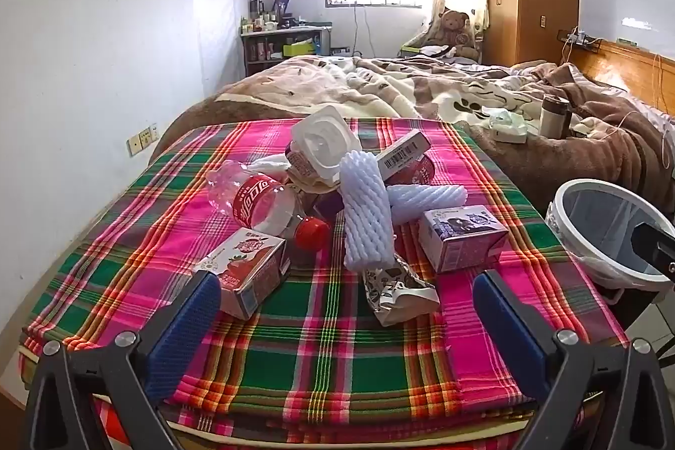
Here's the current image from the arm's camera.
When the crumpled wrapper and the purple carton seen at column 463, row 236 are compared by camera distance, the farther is the purple carton.
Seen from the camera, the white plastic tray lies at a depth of 30 cm.
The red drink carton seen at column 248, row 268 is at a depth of 22 cm.
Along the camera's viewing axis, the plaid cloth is 20 cm out.
